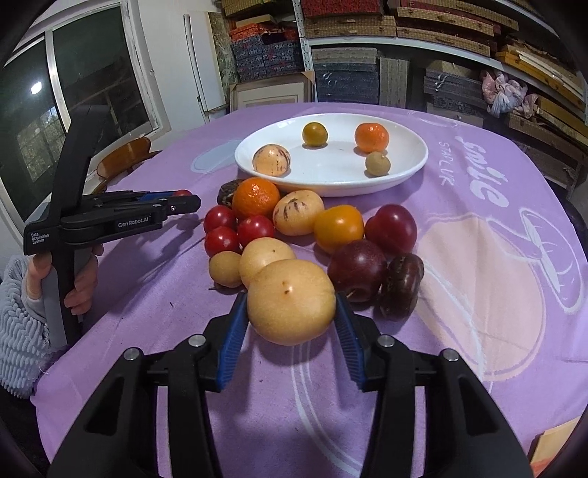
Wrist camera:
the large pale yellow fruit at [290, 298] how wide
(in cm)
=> 4.4 centimetres.
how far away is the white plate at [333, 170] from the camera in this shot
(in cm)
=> 26.0 centimetres.
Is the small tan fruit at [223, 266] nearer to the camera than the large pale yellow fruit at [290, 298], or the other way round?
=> The large pale yellow fruit.
